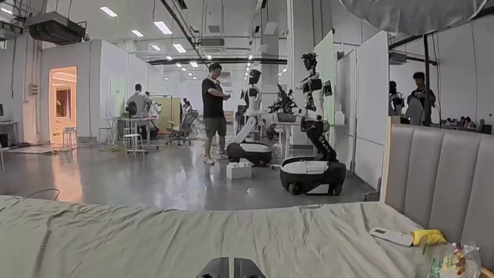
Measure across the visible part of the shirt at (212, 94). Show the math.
Actual size ~ 63.5 cm
Edge pixels: (212, 79), (213, 118)
Size in pixels = sqrt((213 - 212)**2 + (118 - 79)**2) = 39 px
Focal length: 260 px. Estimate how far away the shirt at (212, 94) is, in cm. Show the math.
Distance = focal length * actual size / size in pixels = 260 * 63.5 / 39 = 423.3 cm
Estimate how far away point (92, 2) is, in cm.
618.8
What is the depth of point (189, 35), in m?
7.401
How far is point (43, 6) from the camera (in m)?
5.253
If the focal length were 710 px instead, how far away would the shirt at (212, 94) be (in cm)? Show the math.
Distance = focal length * actual size / size in pixels = 710 * 63.5 / 39 = 1156.0 cm
